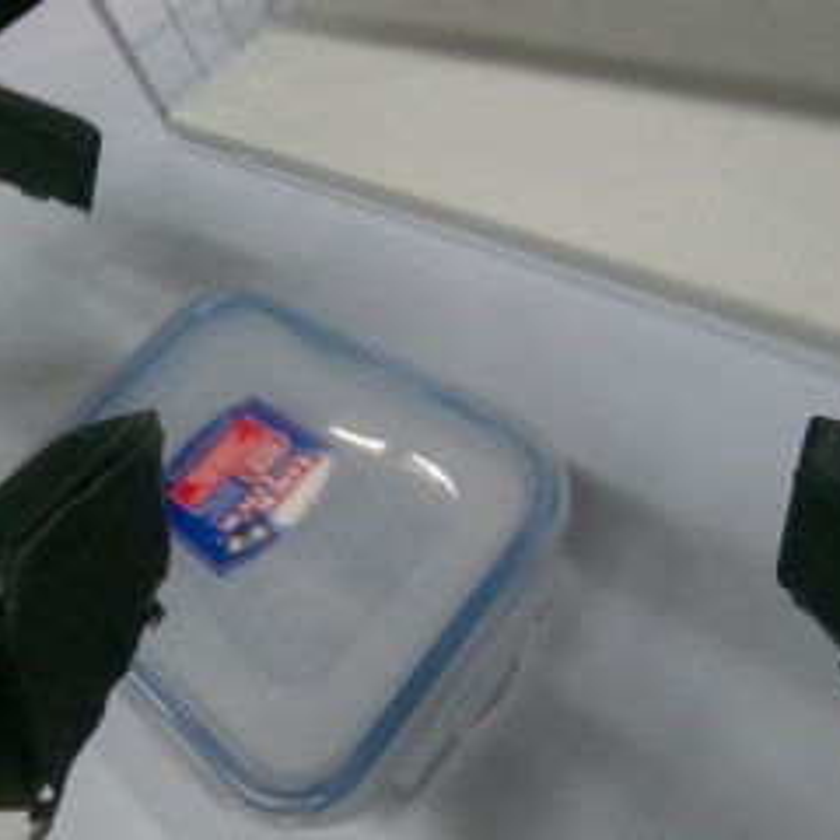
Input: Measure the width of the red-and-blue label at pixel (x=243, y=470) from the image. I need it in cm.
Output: 4 cm.
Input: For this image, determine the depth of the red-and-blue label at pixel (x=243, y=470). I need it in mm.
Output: 170 mm.
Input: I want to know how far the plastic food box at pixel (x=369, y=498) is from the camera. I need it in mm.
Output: 159 mm.
